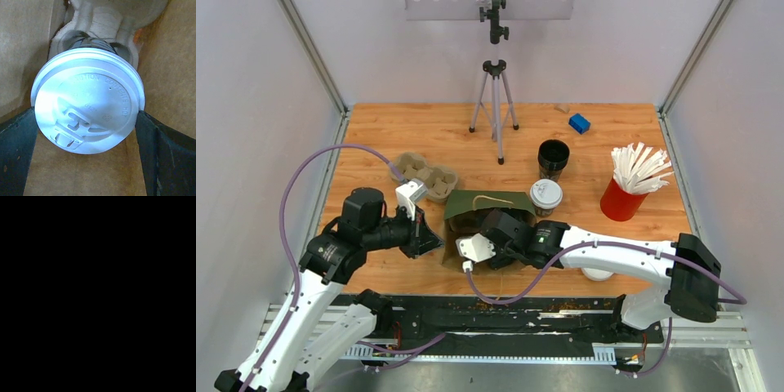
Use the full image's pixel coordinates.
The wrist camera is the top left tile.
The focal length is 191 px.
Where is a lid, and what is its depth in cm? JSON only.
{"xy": [87, 100], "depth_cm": 13.3}
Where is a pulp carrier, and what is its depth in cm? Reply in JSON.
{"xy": [107, 6], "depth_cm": 20.7}
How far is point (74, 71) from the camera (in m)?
0.123
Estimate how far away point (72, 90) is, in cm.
13.1
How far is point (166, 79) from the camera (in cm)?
17.9
